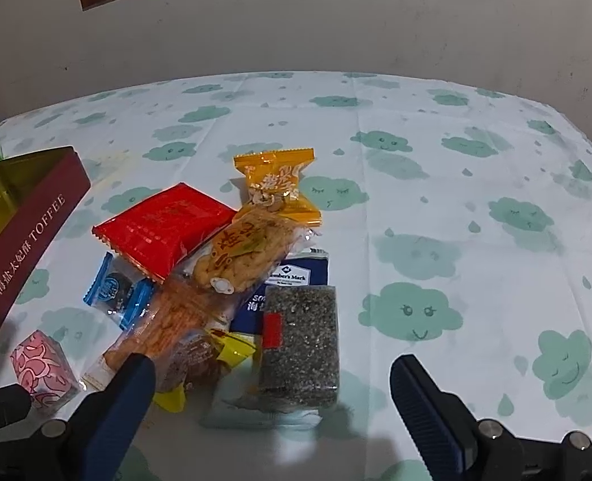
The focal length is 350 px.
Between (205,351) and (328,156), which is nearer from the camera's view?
(205,351)

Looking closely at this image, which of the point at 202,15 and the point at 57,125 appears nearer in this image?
the point at 57,125

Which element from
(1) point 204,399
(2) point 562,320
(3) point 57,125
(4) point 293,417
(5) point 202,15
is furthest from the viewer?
(5) point 202,15

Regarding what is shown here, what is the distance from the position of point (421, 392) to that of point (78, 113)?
2.254 feet

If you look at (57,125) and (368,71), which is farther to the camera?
(368,71)

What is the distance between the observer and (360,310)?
0.703ft

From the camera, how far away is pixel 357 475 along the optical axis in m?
0.14

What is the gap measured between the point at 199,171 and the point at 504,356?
0.31 metres

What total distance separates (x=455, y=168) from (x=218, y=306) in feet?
0.90

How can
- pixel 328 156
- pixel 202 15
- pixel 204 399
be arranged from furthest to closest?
1. pixel 202 15
2. pixel 328 156
3. pixel 204 399

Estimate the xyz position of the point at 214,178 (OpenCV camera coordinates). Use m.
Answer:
(-0.078, -0.061, 0.326)

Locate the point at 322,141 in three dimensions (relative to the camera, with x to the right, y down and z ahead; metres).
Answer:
(0.029, -0.108, 0.368)

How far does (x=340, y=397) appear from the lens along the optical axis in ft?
0.57

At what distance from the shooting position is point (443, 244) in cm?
25.3

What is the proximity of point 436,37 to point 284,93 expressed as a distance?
0.89 metres

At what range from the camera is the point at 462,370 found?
180 millimetres

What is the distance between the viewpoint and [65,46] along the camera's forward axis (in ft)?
3.52

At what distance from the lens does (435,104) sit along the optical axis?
45.0cm

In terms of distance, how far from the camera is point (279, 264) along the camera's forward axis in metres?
0.22

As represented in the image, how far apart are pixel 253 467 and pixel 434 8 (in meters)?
1.30

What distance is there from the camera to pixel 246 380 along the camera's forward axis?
165 mm

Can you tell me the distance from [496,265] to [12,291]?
39.9cm

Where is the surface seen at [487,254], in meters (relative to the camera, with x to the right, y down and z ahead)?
(0.151, 0.009, 0.243)
